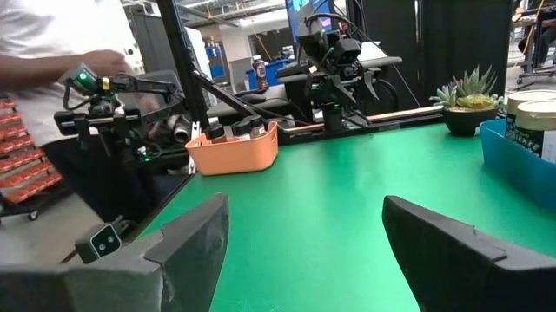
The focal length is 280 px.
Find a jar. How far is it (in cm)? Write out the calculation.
Pixel: (535, 117)
Opposite edges: (535, 101), (535, 153)
Size in pixels = 153 - 101 = 52 px
Real size ≈ 7.0 cm
Distance = focal length * real size / size in pixels = 280 * 7.0 / 52 = 37.7 cm
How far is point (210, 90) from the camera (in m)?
0.755
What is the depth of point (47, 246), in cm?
218.7
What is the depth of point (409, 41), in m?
2.198
